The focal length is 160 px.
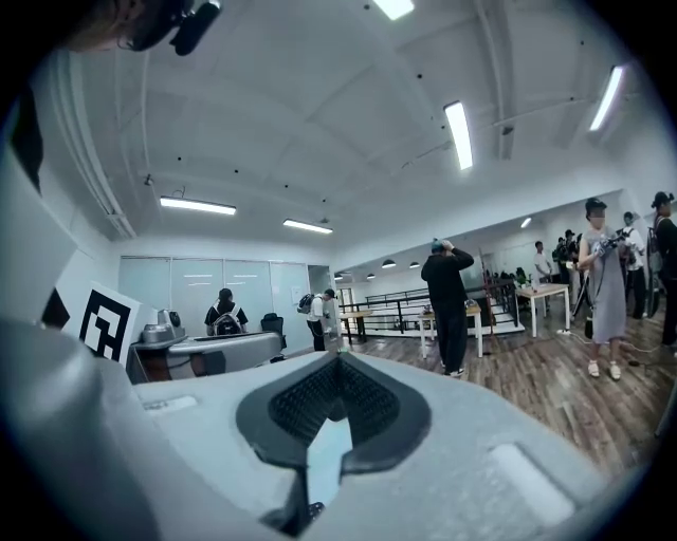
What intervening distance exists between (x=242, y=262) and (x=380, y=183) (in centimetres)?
362.6

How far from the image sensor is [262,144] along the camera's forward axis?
1.979 metres

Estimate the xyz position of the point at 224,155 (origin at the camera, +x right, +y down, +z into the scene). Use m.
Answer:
(-1.928, -1.946, 1.946)

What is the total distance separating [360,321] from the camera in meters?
3.941

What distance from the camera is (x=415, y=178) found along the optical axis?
123.03 inches

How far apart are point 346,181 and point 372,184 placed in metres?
0.639

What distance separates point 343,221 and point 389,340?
12.076ft

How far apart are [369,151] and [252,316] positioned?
160.19 inches

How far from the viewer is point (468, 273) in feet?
22.748

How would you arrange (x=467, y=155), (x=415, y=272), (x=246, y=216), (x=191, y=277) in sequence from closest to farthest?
1. (x=467, y=155)
2. (x=191, y=277)
3. (x=246, y=216)
4. (x=415, y=272)

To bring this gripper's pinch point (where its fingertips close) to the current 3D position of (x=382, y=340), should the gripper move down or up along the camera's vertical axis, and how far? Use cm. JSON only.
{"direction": "down", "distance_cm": 163.9}

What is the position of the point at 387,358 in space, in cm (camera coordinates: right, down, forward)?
(84.9, 156.4, 262.5)

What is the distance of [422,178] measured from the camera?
312.3cm

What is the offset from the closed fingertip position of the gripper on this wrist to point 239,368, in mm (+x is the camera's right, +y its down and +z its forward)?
(-85, 34, 12)

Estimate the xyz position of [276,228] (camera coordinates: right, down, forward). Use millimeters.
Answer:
(-1708, -1171, 3994)

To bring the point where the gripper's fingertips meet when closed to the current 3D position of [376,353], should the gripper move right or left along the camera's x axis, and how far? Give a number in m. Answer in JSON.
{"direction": "right", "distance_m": 0.719}

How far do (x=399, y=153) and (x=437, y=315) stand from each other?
9.374ft

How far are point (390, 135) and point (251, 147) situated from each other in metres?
2.283

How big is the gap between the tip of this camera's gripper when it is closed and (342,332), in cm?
522.4

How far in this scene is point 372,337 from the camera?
4118 mm

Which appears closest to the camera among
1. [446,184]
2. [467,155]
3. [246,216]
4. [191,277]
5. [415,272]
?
[467,155]

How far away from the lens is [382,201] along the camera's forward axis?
404.0 centimetres

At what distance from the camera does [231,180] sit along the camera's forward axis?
2452 mm

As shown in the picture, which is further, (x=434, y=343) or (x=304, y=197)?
(x=304, y=197)

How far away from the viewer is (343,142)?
221.3 centimetres

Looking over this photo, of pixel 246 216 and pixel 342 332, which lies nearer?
pixel 246 216

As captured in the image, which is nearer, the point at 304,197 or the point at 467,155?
the point at 467,155
